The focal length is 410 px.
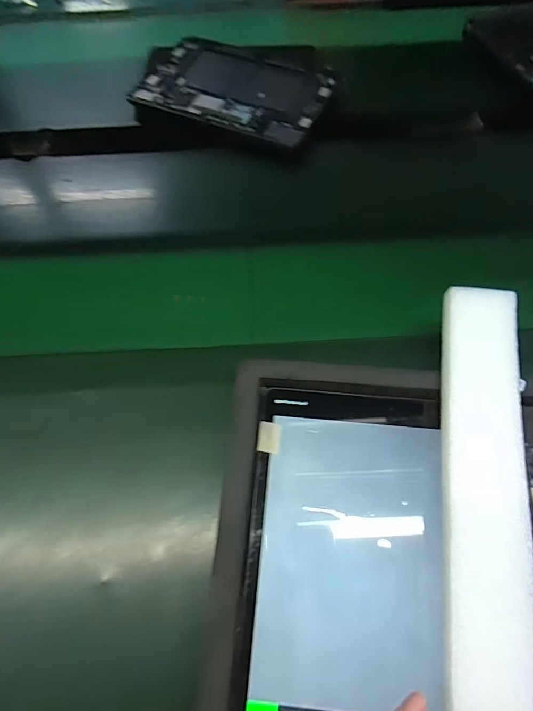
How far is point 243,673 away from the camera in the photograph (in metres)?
0.27

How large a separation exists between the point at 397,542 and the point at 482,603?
64 mm

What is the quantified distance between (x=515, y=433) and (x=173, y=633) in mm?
290

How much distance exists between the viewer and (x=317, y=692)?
10.71 inches

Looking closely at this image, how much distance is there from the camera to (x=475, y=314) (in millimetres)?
335

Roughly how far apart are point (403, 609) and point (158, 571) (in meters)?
0.18

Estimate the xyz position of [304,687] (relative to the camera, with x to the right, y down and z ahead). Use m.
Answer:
(0.026, 0.221, 0.273)

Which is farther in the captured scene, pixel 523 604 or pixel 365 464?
pixel 365 464

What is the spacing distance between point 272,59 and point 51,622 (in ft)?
2.31

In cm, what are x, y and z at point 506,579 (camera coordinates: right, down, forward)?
(15.1, 14.1, 25.8)

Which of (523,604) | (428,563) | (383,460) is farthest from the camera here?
(383,460)

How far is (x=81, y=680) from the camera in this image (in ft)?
0.96

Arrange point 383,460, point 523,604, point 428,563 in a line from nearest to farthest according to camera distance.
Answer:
point 523,604
point 428,563
point 383,460

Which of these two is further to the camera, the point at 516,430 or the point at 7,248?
the point at 7,248

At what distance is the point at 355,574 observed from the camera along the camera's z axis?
0.986 ft

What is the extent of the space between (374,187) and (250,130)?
9.28 inches

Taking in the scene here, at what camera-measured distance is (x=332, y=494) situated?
32.5 cm

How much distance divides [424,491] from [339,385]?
0.10 metres

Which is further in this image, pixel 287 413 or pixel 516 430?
pixel 287 413

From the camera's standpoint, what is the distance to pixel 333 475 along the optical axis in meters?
0.33

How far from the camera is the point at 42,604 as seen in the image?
313 millimetres

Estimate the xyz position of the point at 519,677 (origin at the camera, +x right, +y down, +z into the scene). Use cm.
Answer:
(14.7, 18.6, 23.7)

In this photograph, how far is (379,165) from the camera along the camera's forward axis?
2.138 ft
